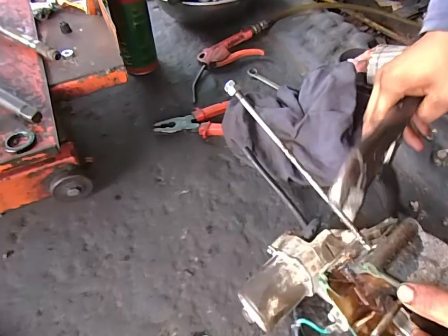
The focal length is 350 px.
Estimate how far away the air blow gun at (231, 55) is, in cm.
70.2
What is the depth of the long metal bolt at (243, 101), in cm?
30.2
